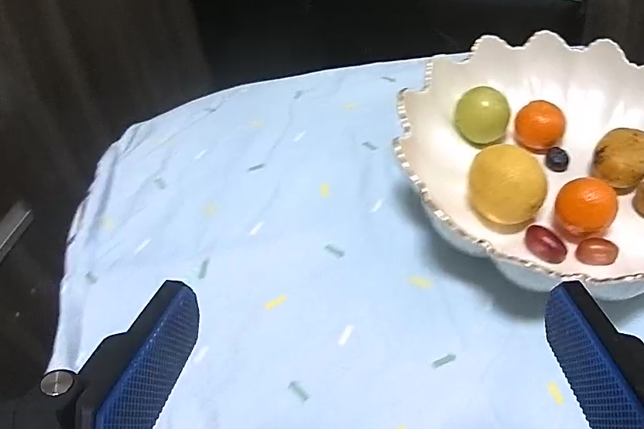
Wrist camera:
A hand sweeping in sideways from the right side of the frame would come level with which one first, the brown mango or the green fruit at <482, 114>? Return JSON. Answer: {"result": "the brown mango"}
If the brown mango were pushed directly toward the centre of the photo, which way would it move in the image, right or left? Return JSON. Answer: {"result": "left"}
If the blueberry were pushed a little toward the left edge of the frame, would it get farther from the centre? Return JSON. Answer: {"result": "no"}
